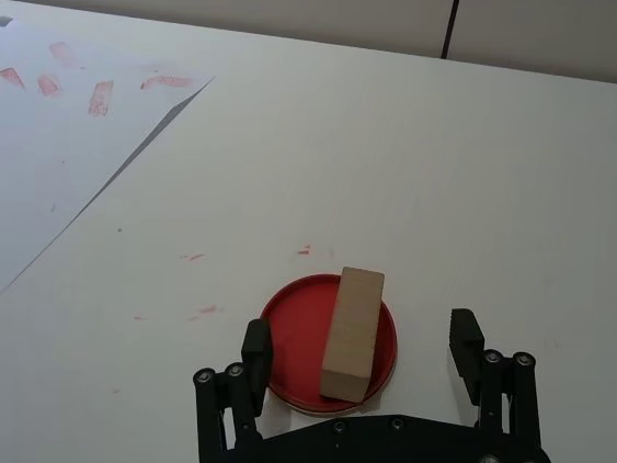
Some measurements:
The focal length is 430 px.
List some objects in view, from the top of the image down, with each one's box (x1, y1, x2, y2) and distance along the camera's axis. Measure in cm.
- white paper sheet: [0, 20, 212, 292]; 30.1 cm
- wooden block: [320, 268, 385, 403]; 16.8 cm
- red round lid: [262, 274, 397, 414]; 20.2 cm

